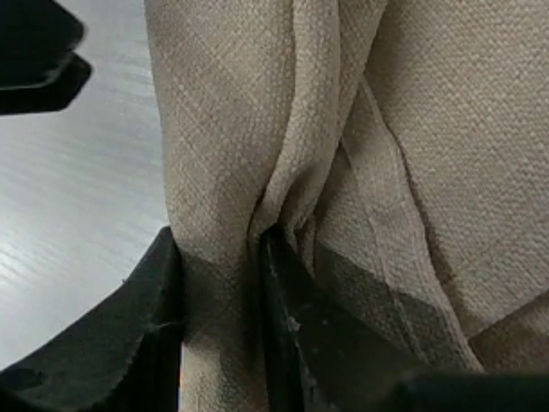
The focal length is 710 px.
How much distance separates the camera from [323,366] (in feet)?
0.280

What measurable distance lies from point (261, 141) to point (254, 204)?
0.013 m

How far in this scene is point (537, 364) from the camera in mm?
122

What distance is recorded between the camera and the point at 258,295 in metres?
0.144

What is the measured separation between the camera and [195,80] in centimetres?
13.2

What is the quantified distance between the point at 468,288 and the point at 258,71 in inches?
2.09

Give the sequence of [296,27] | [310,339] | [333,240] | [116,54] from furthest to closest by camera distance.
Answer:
1. [116,54]
2. [333,240]
3. [296,27]
4. [310,339]

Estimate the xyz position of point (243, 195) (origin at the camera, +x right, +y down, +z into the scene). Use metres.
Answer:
(-0.006, -0.002, 0.134)

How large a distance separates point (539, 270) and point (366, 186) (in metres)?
0.034

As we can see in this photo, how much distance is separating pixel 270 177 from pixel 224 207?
11 millimetres

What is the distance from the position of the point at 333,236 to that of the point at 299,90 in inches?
1.28

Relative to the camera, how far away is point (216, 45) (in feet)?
0.424

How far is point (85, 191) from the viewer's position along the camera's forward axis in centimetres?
21.9

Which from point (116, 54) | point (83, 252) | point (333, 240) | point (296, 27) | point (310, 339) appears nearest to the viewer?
point (310, 339)

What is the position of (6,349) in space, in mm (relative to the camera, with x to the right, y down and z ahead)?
(-114, 61, 296)

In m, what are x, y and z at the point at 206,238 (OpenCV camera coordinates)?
(-0.013, 0.006, 0.136)

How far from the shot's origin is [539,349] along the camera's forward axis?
0.122 metres

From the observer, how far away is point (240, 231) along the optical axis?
5.37 inches

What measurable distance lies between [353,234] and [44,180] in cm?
13.7

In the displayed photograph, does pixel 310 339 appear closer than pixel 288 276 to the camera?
Yes

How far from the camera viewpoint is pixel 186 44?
0.434ft

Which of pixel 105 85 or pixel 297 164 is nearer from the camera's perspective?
pixel 297 164
